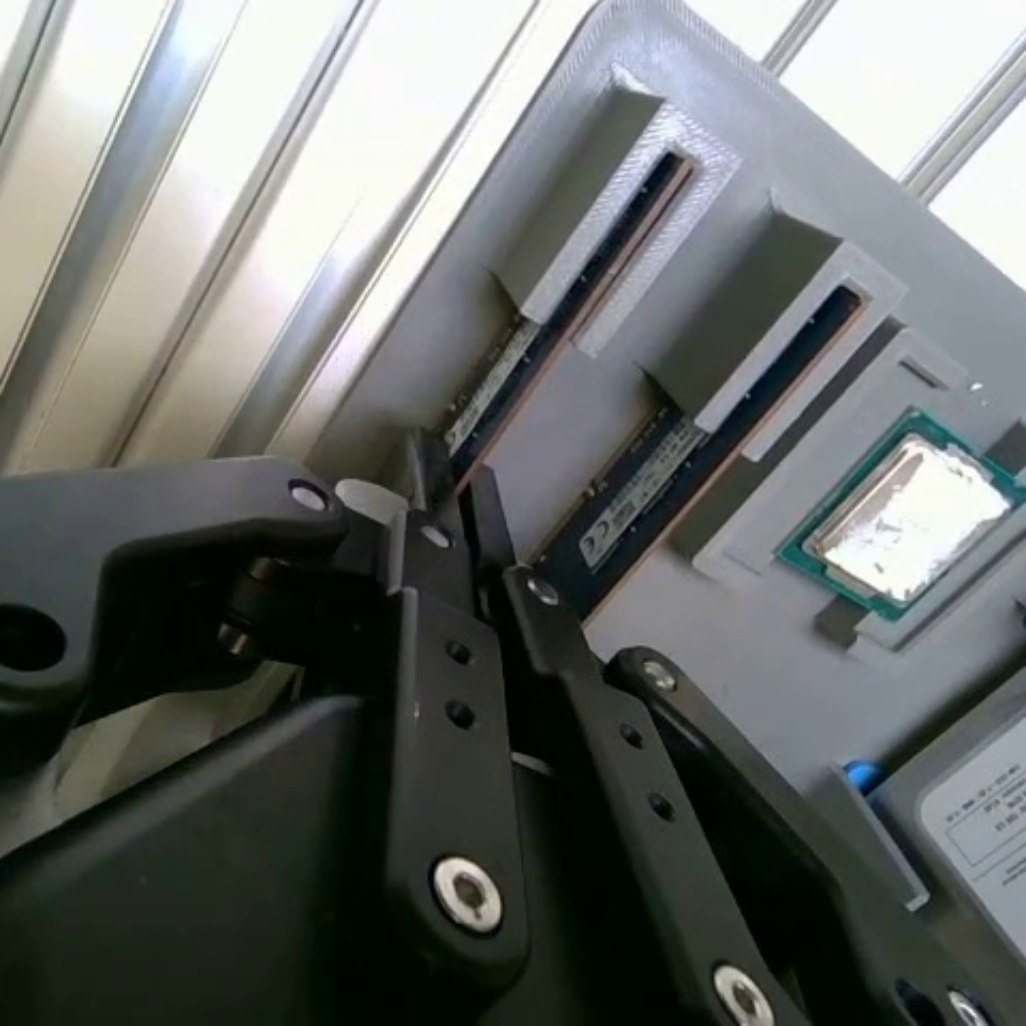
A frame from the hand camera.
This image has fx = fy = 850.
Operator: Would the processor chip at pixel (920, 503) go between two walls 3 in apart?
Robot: yes
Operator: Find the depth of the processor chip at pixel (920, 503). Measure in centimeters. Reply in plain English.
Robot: The distance from the camera to the processor chip at pixel (920, 503) is 16.3 cm.
